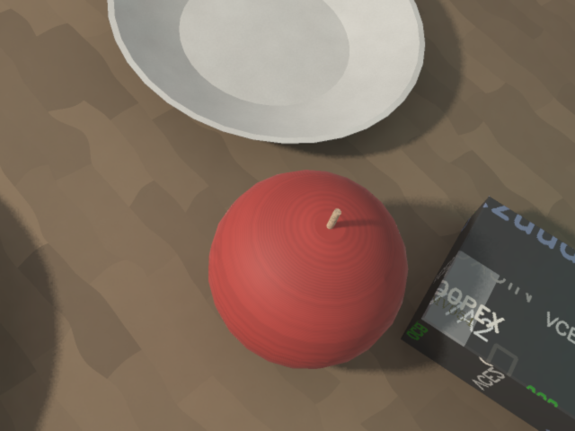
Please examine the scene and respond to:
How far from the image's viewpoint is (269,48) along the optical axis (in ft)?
1.204

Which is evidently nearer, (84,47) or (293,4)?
(84,47)

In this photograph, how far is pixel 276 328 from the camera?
241 mm

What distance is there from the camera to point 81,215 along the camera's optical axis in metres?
0.304

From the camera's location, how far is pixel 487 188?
1.168ft

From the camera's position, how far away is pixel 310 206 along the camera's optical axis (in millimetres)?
246

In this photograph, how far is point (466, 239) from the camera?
30.6cm

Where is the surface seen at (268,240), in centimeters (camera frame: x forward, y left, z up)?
(24.1, 0.7, -0.9)

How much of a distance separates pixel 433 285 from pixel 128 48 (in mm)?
178

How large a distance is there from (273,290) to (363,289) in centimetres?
3.1

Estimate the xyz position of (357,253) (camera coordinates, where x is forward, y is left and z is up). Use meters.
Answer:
(0.241, -0.024, -0.013)

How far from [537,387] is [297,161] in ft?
0.488

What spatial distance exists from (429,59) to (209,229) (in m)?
0.168

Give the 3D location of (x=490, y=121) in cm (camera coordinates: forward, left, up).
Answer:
(37.8, -11.0, 5.1)

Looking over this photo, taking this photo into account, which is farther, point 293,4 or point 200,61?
point 293,4

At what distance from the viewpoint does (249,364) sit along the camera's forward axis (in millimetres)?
287

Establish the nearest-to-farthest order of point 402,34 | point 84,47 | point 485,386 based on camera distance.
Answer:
point 485,386 → point 84,47 → point 402,34

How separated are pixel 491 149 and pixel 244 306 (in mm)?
188

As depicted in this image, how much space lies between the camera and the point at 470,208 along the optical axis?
34.7 cm

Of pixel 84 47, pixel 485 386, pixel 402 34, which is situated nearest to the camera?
pixel 485 386

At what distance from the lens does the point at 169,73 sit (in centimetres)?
33.4

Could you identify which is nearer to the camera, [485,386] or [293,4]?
[485,386]

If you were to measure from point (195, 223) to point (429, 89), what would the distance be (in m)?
0.155
